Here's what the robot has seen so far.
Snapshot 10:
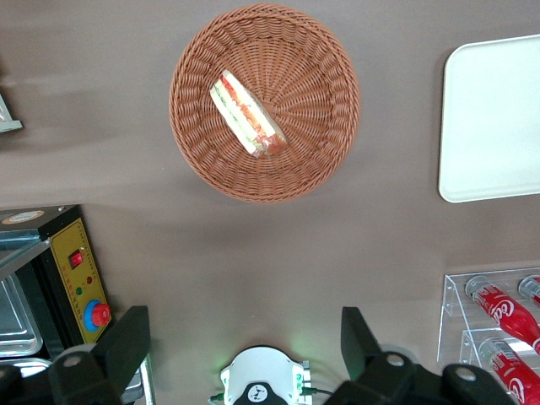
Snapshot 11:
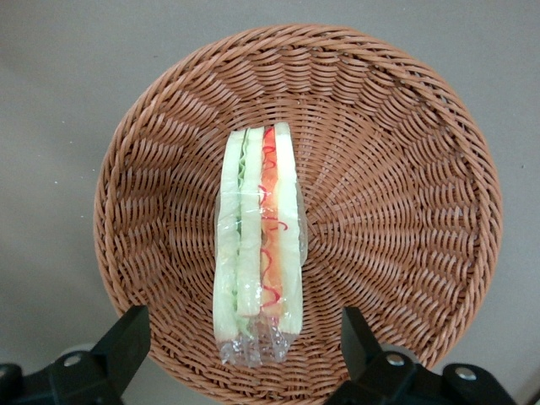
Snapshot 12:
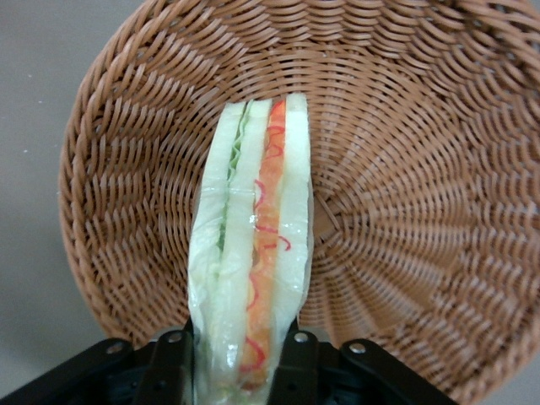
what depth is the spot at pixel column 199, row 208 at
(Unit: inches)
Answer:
5.7 inches
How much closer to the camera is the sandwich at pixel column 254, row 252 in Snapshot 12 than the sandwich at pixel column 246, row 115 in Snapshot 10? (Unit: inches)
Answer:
12.9 inches
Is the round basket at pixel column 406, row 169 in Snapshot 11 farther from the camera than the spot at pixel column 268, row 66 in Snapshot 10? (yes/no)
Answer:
No
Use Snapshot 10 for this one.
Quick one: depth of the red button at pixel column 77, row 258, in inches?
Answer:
23.2 inches
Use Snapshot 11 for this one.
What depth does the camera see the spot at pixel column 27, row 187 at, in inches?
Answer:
11.3 inches
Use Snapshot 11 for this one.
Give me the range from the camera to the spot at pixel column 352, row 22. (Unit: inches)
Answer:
10.2 inches
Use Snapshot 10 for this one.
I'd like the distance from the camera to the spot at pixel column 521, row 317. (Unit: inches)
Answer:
21.9 inches
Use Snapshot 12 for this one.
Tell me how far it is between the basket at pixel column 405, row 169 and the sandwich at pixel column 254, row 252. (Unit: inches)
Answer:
4.8 inches
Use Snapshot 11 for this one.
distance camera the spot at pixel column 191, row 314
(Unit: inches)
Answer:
11.2 inches
